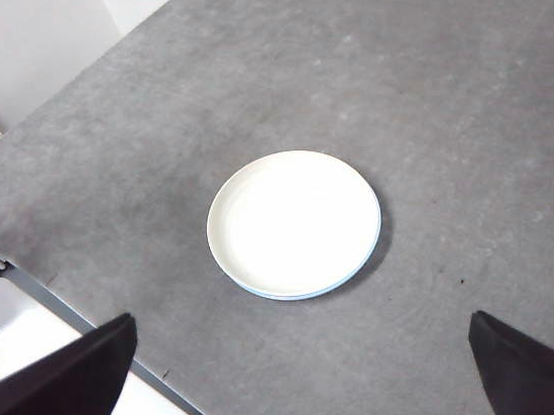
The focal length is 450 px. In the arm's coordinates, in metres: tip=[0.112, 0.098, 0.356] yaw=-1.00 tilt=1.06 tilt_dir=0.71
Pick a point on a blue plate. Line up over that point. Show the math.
Blue plate: at (360, 262)
Where the gripper would land: below the image
Error right in the image ≈ -0.008 m
Error up in the image ≈ 0.219 m
Image right, in the arm's axes = (cos(yaw), sin(yaw)) = (cos(-1.00), sin(-1.00)) = (0.540, -0.841)
Image up, in the arm's axes = (-sin(yaw), cos(yaw)) = (0.841, 0.540)
Move = error right * image right + error up * image up = -0.008 * (0.540, -0.841) + 0.219 * (0.841, 0.540) = (0.180, 0.125) m
Goal = tip + move = (0.112, 0.098) + (0.180, 0.125) = (0.292, 0.223) m
Length of the move = sqrt(0.180^2 + 0.125^2) = 0.219 m
Lined up to begin with (within 0.02 m)? 0.219 >= 0.02, so no
